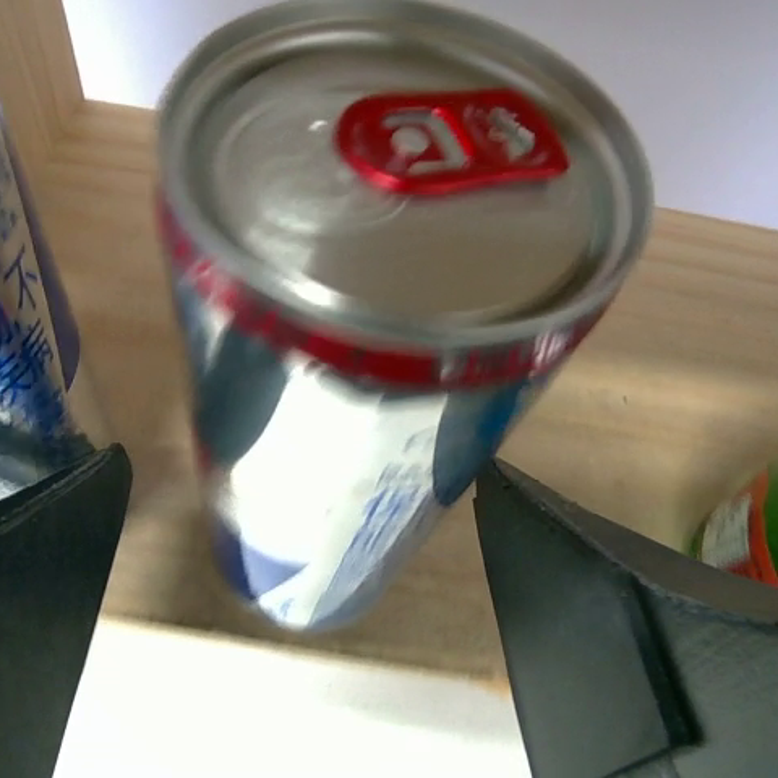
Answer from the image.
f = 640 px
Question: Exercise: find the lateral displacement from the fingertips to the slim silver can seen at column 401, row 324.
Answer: For the slim silver can seen at column 401, row 324: 0.5 inches right.

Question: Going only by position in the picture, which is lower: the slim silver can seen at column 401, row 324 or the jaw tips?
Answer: The jaw tips are lower in the picture.

